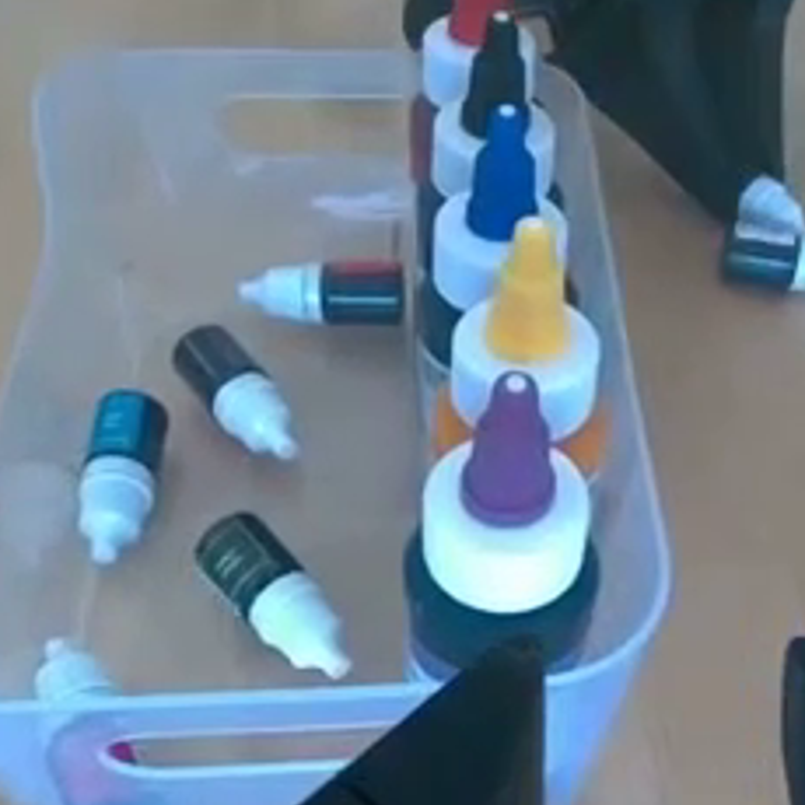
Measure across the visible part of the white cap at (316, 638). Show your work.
Physical size ≈ 2.7 cm
Edge pixels: (266, 588), (347, 669)
Apparent size = √((347 − 266)² + (669 − 588)²) = 115 px
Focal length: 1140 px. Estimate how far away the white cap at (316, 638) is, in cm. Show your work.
Depth = focal length × physical size ÷ apparent size = 1140 × 2.7 ÷ 115 = 26.8 cm
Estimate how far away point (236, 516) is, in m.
0.282
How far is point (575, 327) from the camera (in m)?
0.206
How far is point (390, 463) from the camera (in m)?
0.318
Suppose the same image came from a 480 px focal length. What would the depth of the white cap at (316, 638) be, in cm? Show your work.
Depth = focal length × physical size ÷ apparent size = 480 × 2.7 ÷ 115 = 11.3 cm
